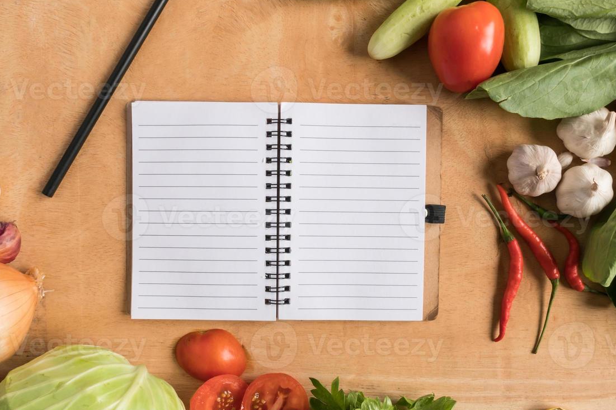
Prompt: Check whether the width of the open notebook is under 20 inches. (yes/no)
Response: yes

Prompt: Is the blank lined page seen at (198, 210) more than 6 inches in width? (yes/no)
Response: no

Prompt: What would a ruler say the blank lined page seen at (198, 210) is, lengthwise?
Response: around 5.8 inches

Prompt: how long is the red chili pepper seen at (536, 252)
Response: Estimated 4.6 inches.

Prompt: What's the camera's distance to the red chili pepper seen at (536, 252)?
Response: 16.5 inches.

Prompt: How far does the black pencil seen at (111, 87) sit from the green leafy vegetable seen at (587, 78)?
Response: Just about 12.2 inches.

